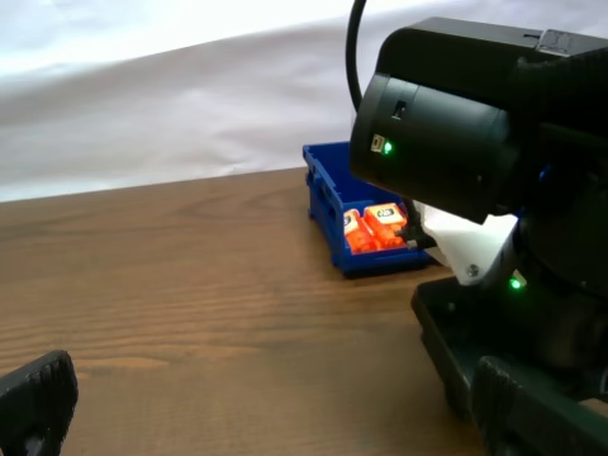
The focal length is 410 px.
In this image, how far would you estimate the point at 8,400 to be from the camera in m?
0.072

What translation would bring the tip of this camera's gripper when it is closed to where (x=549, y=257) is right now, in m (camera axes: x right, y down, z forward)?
(0.101, -0.025, 0.067)

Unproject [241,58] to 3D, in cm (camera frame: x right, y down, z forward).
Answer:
(-8.3, -22.2, 53.4)

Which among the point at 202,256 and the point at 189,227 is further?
the point at 189,227

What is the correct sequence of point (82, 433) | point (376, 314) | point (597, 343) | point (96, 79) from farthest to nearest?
point (96, 79)
point (376, 314)
point (82, 433)
point (597, 343)

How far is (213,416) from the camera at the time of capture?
0.907ft

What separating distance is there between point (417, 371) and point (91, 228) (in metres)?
0.410

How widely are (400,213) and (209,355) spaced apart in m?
0.239

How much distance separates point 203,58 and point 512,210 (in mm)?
474

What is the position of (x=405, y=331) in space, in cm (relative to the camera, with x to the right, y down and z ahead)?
(8.3, 8.5, 34.5)

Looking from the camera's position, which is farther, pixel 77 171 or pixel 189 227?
pixel 77 171

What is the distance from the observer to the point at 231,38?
1.703ft

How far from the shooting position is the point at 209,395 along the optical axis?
0.289 metres

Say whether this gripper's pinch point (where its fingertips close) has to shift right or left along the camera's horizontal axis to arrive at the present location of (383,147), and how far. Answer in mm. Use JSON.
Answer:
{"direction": "right", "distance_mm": 39}

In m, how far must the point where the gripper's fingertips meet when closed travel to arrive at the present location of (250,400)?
0.211

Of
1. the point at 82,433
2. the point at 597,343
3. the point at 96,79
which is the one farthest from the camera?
the point at 96,79

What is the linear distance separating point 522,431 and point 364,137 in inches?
4.47

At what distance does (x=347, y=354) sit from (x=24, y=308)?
0.305 m

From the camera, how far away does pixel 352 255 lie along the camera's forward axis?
0.385m

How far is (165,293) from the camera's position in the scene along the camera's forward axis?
15.29 inches

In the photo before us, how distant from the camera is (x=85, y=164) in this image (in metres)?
0.567

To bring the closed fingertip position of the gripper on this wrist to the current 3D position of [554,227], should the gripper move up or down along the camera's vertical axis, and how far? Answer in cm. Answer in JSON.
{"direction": "up", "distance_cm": 3.6}

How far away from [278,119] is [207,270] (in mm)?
266

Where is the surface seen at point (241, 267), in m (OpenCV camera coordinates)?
(-0.066, 0.041, 0.423)

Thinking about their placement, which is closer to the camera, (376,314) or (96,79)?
(376,314)

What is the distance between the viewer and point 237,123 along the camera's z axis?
576 mm

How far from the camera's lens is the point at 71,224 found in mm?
501
